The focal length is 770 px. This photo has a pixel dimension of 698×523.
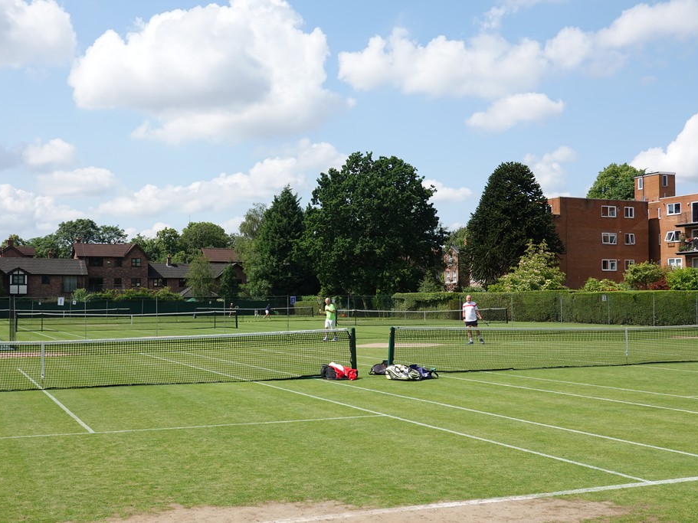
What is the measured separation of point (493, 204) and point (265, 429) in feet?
225

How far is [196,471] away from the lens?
363 inches

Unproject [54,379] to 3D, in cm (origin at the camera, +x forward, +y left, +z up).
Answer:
(1930, 740, -296)

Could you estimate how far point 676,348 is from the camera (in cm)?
2939

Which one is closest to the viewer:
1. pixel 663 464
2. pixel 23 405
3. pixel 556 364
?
pixel 663 464

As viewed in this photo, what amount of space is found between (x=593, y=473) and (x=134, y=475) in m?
5.35

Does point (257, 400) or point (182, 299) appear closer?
point (257, 400)

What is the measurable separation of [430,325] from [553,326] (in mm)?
8457

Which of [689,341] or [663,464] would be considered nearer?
[663,464]

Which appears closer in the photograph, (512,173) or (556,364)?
(556,364)

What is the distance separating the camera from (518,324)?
57.1 m

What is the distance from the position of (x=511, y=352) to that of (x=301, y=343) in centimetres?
992

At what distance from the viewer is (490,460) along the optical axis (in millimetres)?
9749

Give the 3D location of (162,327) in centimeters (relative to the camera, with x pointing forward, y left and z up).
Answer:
(5322, 1291, -455)

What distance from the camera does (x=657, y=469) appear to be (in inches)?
364

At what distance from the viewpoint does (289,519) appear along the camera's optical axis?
23.9 feet

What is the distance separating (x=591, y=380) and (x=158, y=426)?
1097 cm

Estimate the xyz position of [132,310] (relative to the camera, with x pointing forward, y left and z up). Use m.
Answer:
(65.34, 18.39, -4.16)

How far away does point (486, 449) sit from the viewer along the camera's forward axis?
34.3ft

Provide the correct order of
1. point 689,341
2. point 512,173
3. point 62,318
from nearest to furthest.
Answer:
point 689,341, point 62,318, point 512,173

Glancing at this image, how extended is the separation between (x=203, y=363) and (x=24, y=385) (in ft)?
22.1

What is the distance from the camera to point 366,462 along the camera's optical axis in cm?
972

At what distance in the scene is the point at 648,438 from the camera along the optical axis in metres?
11.2
